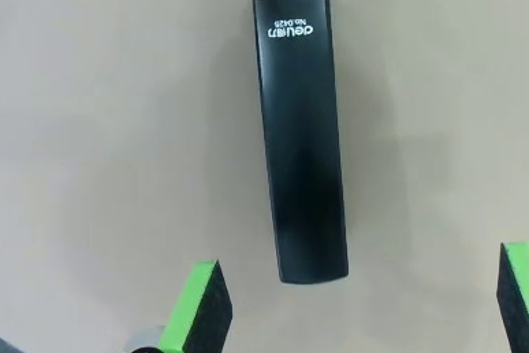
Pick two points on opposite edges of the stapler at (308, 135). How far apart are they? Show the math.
Physical span ≈ 2.7 cm
Edge pixels: (264, 139), (338, 133)
Span in pixels = √((338 − 264)² + (139 − 133)²) = 74 px
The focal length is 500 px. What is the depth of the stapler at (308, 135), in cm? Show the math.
Depth = focal length × physical span / span in pixels = 500 × 2.7 / 74 = 18.2 cm
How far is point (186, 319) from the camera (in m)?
0.115
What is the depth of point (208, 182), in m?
0.233
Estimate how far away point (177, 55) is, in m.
0.216
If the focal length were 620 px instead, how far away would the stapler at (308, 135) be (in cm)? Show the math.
Depth = focal length × physical span / span in pixels = 620 × 2.7 / 74 = 22.6 cm
